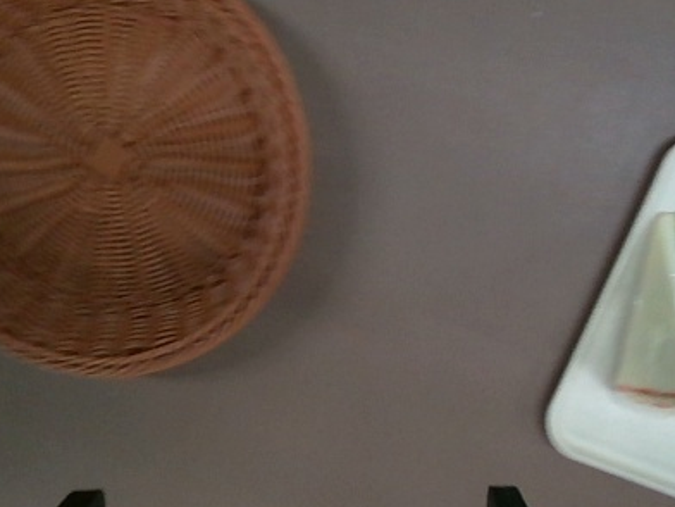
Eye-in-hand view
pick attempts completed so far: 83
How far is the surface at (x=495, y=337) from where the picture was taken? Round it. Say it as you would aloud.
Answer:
fifty centimetres
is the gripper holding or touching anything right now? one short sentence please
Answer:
no, the gripper isn't holding or touching anything.
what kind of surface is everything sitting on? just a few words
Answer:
a plain grey-brown surface
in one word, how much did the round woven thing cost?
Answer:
unknown
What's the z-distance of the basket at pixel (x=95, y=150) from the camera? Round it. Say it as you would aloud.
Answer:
forty-nine centimetres
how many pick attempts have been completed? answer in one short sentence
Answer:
83 pick attempts have been completed so far.
